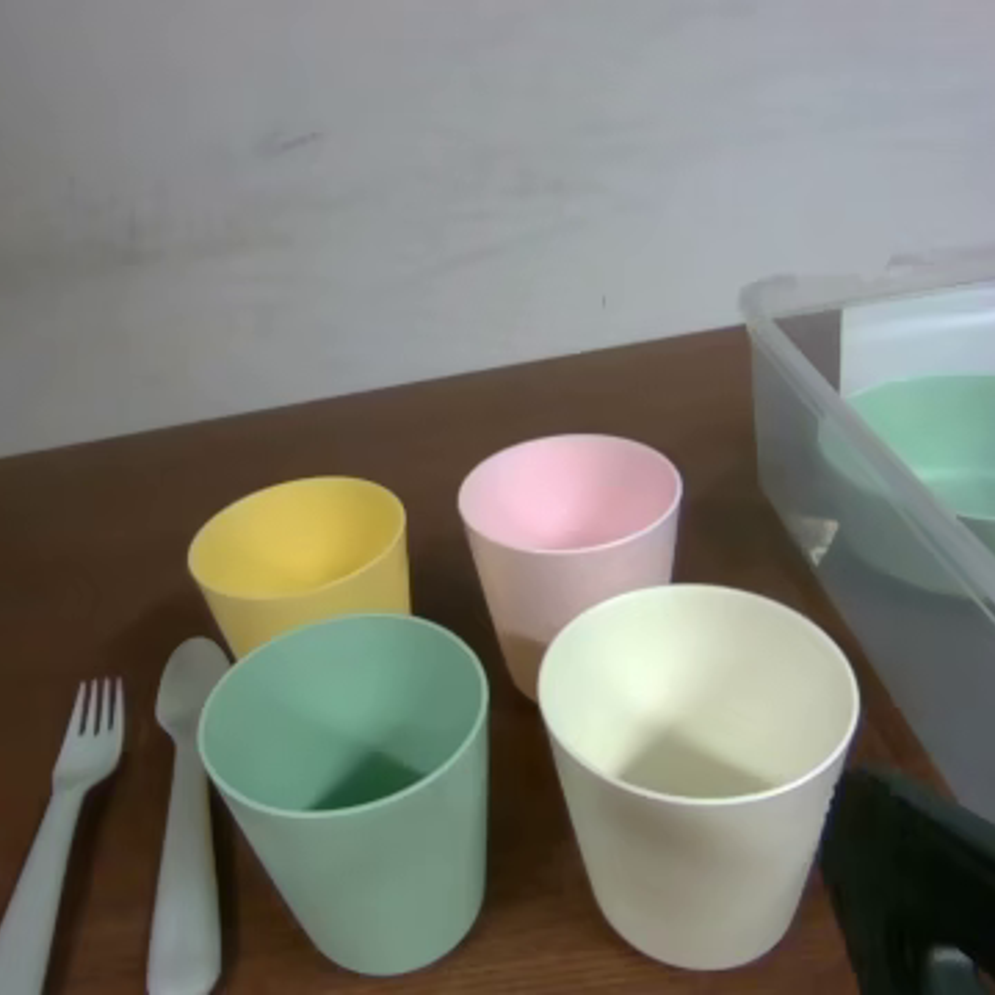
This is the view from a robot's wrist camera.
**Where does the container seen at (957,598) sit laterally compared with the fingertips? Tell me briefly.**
Estimate: 15.7 centimetres right.

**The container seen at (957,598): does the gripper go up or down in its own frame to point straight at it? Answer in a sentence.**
The gripper should go down.

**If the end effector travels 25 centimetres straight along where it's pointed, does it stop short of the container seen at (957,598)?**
No

